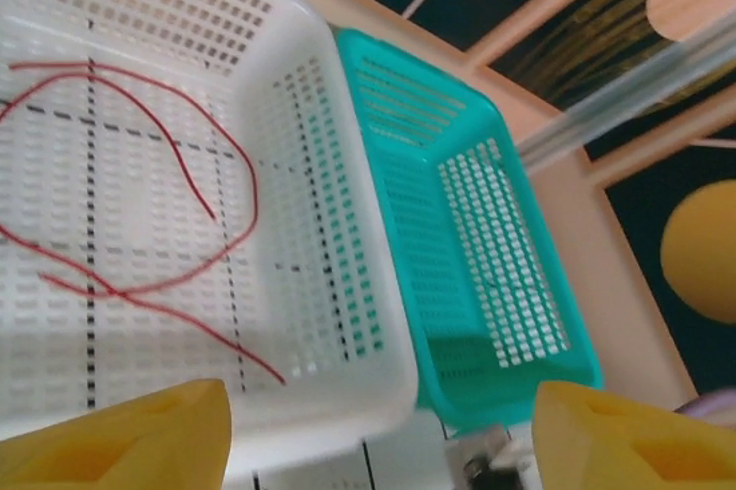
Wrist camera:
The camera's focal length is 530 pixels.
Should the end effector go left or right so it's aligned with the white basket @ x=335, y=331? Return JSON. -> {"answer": "left"}
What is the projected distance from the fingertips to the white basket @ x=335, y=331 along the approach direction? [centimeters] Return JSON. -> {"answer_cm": 22.4}
